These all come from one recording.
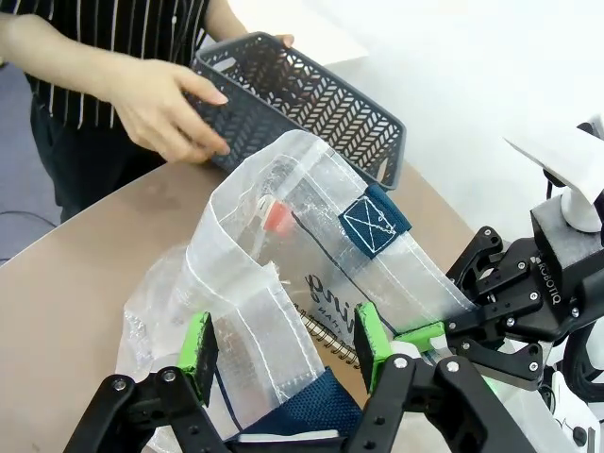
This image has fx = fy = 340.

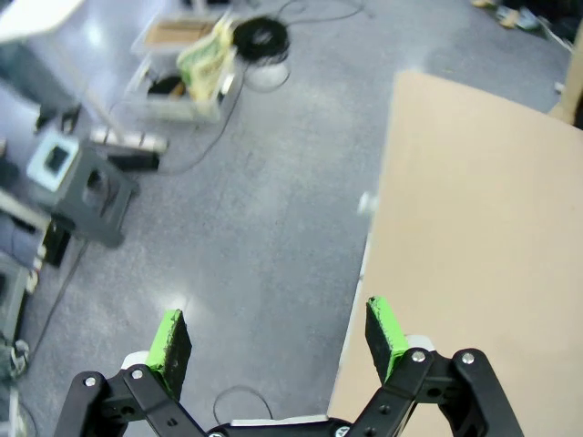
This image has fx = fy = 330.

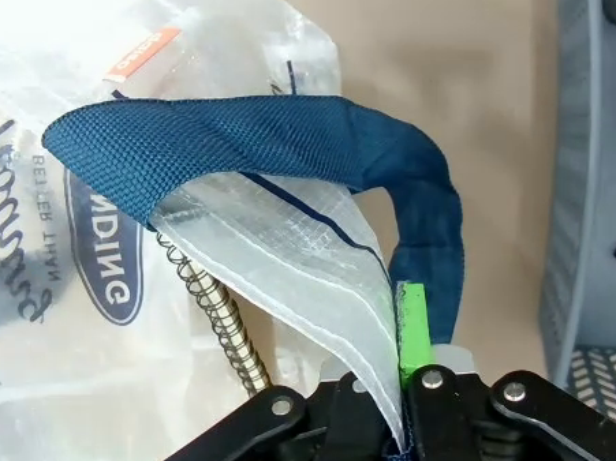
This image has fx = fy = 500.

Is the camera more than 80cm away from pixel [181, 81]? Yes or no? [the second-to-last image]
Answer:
yes
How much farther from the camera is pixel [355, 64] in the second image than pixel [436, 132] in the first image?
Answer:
34.0cm
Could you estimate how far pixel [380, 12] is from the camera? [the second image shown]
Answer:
about 174.8cm
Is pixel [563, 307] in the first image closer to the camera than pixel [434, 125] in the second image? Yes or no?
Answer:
yes
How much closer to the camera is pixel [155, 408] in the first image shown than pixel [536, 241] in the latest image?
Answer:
15.7cm
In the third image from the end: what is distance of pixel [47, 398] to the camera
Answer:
about 23.3cm
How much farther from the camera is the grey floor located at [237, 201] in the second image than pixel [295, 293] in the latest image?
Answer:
137.7cm
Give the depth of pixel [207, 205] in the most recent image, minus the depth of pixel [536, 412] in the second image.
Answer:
-18.5cm
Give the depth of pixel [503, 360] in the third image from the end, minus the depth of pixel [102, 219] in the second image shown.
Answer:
-123.0cm
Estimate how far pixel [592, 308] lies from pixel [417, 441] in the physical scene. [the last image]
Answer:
about 21.4cm
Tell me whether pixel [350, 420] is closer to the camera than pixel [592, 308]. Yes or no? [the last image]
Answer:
yes
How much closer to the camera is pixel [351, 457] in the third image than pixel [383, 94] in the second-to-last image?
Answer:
147.4cm
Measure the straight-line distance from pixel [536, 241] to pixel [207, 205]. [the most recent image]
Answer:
about 20.2cm
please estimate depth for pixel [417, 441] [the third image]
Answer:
about 8.5cm
